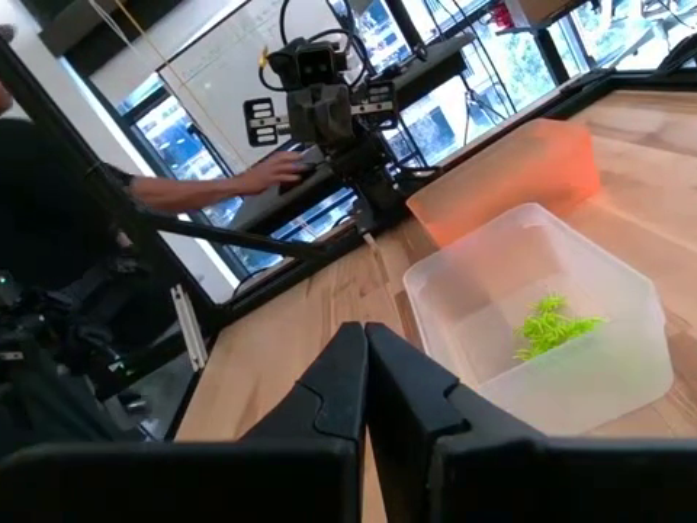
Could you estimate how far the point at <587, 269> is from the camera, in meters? The z-distance from the camera to the point at <587, 269> is 0.351m.
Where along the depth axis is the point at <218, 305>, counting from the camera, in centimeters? From the viewpoint of this photo, the point at <218, 305> is 81.9cm away.
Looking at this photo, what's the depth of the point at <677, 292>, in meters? The point at <677, 292> appears at a camera distance of 0.326m.
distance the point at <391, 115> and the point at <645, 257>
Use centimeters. Going straight from the point at <391, 115> to the point at <645, 257> covers 33.2cm.
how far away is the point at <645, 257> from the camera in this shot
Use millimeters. The distance from the camera to the point at <645, 257> is 372mm.
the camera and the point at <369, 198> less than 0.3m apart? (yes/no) No
